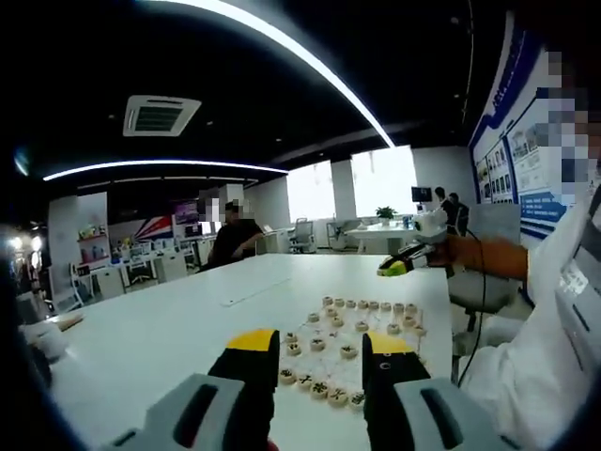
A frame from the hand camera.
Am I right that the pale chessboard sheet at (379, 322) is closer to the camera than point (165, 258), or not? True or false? True.
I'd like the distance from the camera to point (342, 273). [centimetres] Roughly 77.0 centimetres.
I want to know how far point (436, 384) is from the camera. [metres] Roughly 0.051 metres.
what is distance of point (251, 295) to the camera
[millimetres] Roughly 623 millimetres.
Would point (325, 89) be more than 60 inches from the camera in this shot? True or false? True.
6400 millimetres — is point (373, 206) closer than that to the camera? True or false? True.
